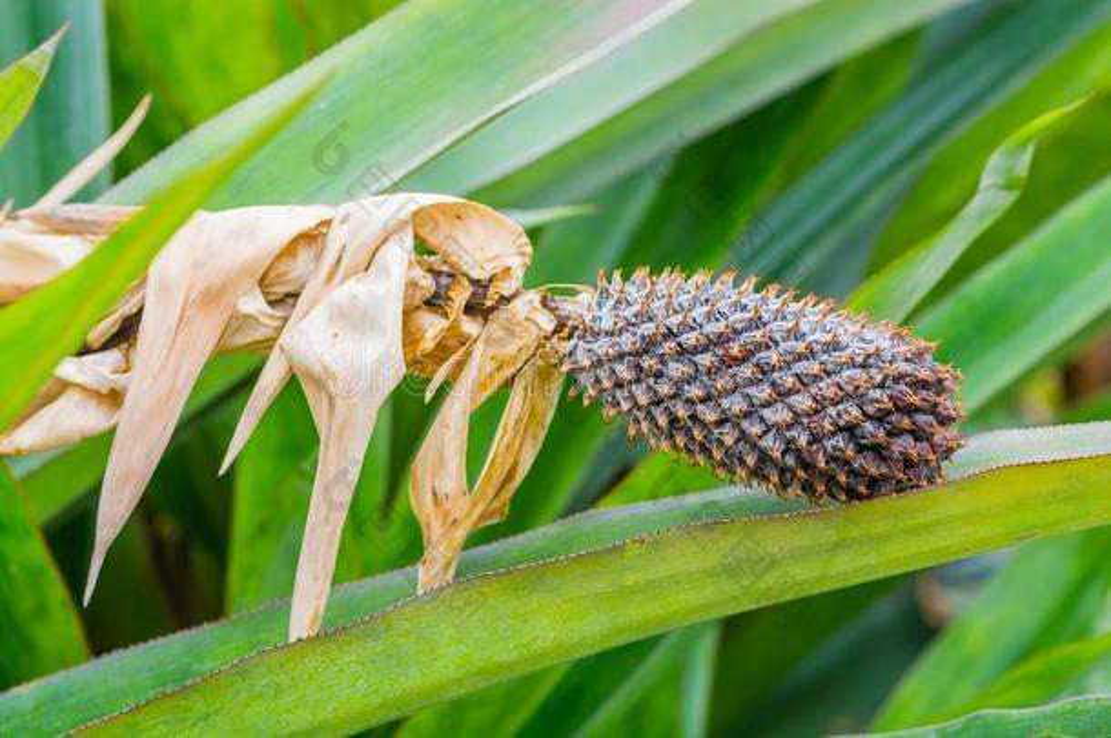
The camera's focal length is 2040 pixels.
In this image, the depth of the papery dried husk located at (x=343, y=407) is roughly 592 mm.
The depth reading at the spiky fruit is 613 mm.
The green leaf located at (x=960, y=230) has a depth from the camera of 681 mm.
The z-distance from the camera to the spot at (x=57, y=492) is 802 mm.
